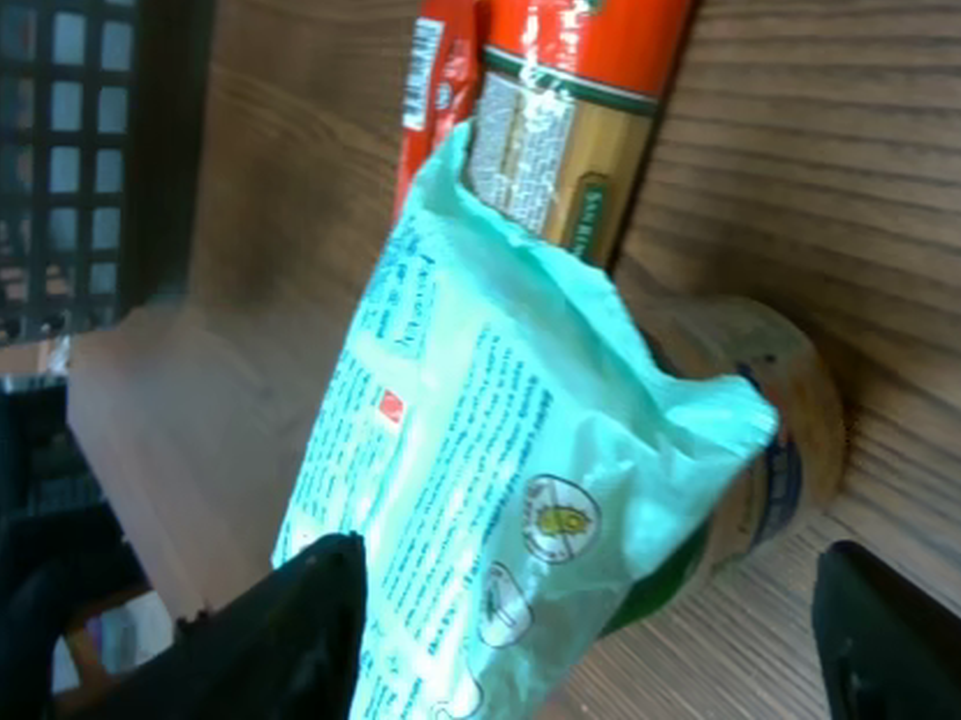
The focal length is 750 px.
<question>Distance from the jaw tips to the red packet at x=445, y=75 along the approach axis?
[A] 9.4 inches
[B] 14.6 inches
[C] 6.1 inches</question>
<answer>C</answer>
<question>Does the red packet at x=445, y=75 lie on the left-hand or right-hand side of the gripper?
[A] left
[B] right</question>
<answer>A</answer>
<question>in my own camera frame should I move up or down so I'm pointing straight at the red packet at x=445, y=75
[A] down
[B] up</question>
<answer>B</answer>
